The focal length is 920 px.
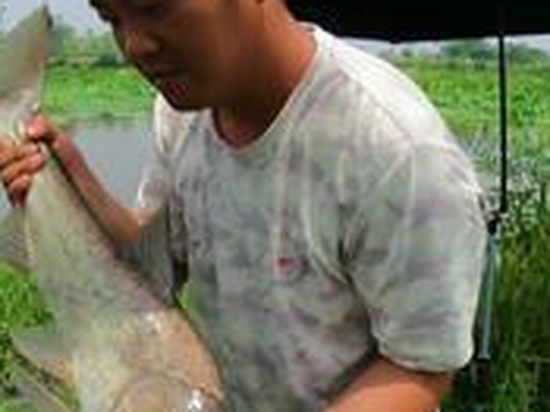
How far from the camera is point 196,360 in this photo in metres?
1.31

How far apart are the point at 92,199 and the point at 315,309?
45cm

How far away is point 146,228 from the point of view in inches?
66.6

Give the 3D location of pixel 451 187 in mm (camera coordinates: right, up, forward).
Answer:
(256, 30, 1404)

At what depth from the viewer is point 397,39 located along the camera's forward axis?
3.28 m

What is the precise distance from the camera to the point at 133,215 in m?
1.79

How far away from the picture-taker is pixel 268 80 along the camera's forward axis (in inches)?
57.3

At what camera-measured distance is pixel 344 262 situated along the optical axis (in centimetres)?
154

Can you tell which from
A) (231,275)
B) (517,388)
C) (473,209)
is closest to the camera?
(473,209)

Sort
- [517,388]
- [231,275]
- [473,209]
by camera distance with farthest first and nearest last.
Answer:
1. [517,388]
2. [231,275]
3. [473,209]

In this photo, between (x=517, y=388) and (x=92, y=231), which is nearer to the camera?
(x=92, y=231)

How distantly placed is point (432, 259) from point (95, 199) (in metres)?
0.63

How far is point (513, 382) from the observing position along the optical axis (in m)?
3.65

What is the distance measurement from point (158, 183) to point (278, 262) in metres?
0.38

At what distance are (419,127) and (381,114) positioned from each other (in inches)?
2.3

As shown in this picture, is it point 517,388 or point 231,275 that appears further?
point 517,388

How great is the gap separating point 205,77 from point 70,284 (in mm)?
394

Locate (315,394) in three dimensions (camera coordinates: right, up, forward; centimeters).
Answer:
(7, -34, 170)

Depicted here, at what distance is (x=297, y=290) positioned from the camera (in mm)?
1605

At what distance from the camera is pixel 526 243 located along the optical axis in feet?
12.9

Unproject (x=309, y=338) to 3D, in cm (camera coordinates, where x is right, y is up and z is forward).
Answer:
(6, -23, 165)
